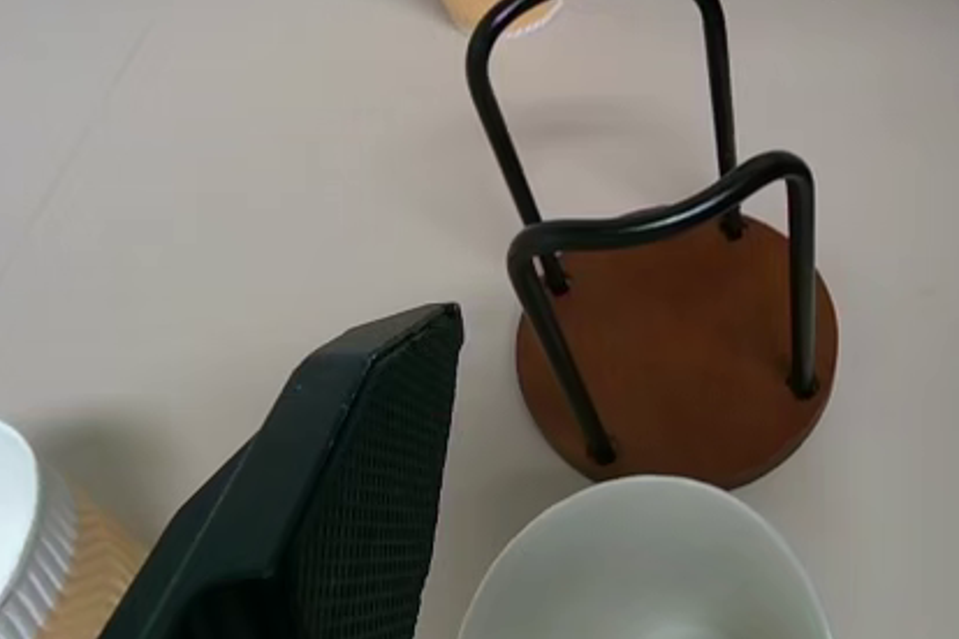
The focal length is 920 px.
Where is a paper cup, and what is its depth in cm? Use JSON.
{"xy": [645, 626], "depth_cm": 23.2}
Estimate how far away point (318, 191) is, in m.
0.36
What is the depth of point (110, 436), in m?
0.31
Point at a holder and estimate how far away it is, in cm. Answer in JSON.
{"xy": [716, 404], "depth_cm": 27.5}
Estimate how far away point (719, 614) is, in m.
0.23
